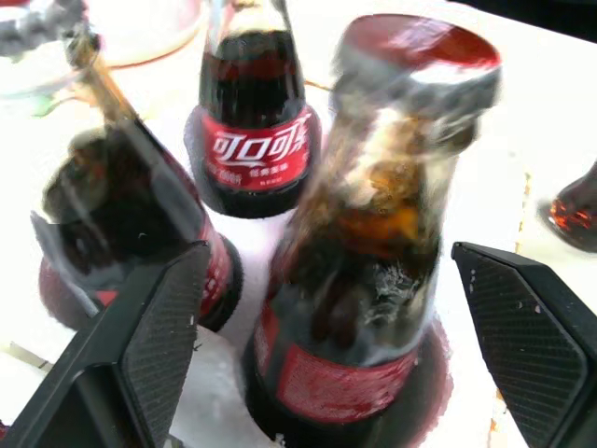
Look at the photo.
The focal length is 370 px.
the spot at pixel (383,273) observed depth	8.6cm.
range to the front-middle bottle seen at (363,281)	8.6cm.
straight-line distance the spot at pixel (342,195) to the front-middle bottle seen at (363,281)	2.1cm.
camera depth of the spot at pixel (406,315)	9.2cm.
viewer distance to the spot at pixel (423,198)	7.9cm.
